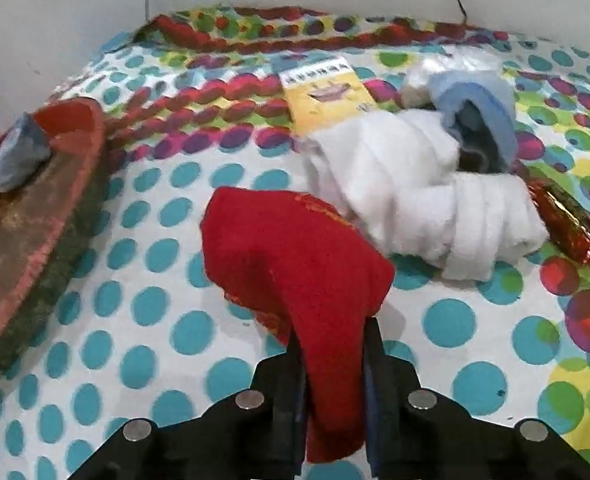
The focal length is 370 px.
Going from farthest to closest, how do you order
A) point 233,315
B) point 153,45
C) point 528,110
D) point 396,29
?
1. point 153,45
2. point 396,29
3. point 528,110
4. point 233,315

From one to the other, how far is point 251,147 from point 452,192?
152 millimetres

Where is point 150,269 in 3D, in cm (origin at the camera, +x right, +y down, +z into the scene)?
(-8.6, 1.7, 20.8)

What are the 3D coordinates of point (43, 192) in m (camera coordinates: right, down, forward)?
(-0.242, -0.043, 0.291)

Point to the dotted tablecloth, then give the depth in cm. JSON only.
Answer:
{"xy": [455, 325], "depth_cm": 15.0}

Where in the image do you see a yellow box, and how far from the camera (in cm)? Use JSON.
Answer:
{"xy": [326, 91], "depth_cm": 22.1}

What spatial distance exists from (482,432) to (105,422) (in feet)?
0.577

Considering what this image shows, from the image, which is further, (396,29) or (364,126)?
(396,29)

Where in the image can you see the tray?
[6, 247]

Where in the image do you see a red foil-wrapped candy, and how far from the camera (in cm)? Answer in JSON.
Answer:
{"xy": [566, 217], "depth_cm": 14.5}

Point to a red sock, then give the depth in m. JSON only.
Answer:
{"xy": [299, 259], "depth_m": 0.102}

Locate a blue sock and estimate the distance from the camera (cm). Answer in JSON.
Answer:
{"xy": [479, 109], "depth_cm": 15.1}

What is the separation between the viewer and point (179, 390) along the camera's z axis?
6.34 inches

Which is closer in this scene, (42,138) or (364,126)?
(364,126)

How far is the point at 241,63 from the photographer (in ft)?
1.101

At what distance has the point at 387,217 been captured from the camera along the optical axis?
15.3cm

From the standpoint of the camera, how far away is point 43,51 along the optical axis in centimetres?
56.2

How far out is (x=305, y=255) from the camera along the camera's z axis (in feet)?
0.337

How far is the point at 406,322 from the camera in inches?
6.17

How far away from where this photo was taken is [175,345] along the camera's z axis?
175 mm

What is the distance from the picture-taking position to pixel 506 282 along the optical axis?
0.154 meters

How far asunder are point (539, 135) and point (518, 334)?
147mm

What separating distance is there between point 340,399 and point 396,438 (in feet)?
0.085
